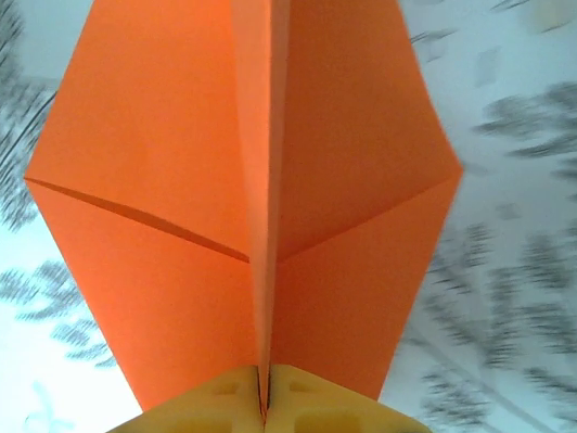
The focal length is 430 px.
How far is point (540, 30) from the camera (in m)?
0.101
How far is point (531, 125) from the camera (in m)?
0.103
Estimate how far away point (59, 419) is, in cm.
12.6
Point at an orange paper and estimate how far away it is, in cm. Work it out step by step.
Location: (244, 174)
Endpoints: (29, 187), (456, 187)
Span in the image = 456 − 29 = 427 px
True span ≈ 9.9 cm
Distance = focal length × true span / span in the image = 430 × 9.9 / 427 = 10.0 cm
